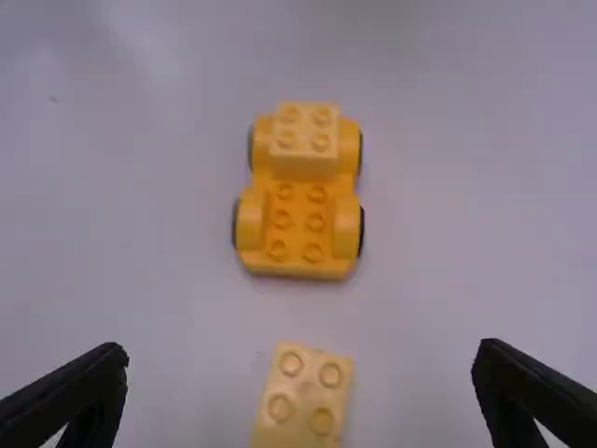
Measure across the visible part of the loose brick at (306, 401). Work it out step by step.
Actual size ≈ 3.2 cm
Endpoints: (264, 393), (346, 410)
Size in pixels = √((346 − 264)² + (410 − 393)²) = 84 px
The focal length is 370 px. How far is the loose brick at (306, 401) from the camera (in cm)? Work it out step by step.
Depth = focal length × actual size / size in pixels = 370 × 3.2 / 84 = 14.1 cm
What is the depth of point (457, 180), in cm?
21.3
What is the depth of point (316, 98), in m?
0.24
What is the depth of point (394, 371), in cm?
16.3
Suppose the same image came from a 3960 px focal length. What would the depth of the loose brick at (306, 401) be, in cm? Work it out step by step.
Depth = focal length × actual size / size in pixels = 3960 × 3.2 / 84 = 150.9 cm
